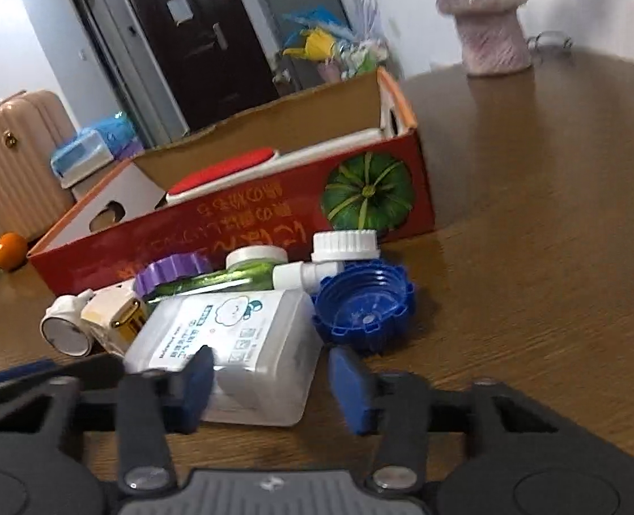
[INFO] camera proximity point (85, 28) vs the green bottle at (227, 280): the green bottle at (227, 280)
[INFO] camera range to point (195, 15): 400.6 centimeters
[INFO] depth at the box at (272, 209): 26.3 centimeters
[INFO] distance from camera to the blue lid at (366, 305): 21.0 centimeters
